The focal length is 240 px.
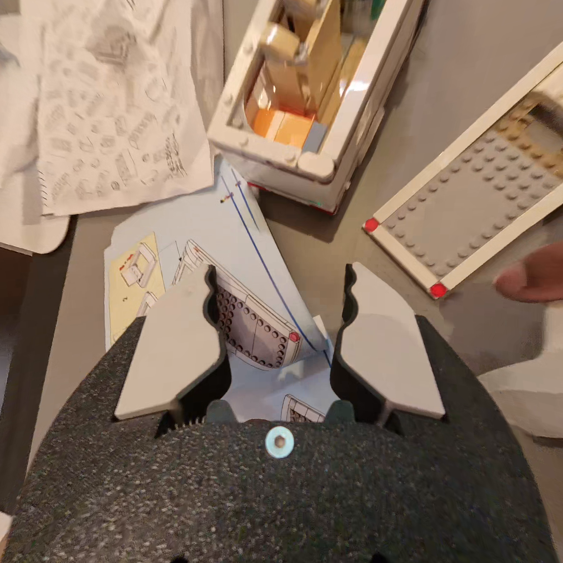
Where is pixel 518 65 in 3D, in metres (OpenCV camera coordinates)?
(0.141, -0.129, 0.141)

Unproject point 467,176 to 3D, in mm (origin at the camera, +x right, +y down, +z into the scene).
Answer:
(110, -62, 140)

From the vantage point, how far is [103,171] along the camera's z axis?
0.198 m

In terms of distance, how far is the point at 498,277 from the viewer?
0.307 feet

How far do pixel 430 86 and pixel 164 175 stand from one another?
190mm

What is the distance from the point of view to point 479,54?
0.478ft

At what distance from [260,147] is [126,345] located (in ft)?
0.314

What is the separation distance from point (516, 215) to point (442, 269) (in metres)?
0.048

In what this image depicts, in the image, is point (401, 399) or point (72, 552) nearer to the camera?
point (72, 552)

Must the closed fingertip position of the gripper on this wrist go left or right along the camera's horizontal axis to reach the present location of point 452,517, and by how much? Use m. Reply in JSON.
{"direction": "right", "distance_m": 0.030}

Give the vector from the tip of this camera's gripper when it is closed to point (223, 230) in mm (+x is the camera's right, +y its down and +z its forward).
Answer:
(-37, -24, 10)

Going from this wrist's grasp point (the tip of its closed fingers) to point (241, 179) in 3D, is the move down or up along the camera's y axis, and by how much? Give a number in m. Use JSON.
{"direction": "up", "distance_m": 0.062}

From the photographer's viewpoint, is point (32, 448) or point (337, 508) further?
point (32, 448)

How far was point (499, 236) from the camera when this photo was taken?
135mm

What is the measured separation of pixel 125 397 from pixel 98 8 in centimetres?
31.6

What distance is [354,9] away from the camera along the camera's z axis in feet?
0.430

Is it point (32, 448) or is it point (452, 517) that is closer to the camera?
point (452, 517)

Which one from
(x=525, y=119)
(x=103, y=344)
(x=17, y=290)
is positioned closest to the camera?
(x=525, y=119)

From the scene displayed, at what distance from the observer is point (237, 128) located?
0.371 feet

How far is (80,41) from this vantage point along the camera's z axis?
0.210 metres

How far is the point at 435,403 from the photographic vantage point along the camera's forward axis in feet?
0.199

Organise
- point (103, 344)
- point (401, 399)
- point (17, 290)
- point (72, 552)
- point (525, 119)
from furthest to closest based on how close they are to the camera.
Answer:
point (17, 290) > point (103, 344) > point (525, 119) > point (401, 399) > point (72, 552)

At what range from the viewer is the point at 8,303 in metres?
0.237

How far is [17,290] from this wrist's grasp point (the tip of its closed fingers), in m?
0.277

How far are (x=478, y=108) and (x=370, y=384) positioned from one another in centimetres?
18.4

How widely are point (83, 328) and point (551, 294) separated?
0.302 m

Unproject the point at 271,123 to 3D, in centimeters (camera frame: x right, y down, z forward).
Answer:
(-0.5, -8.4, 12.6)
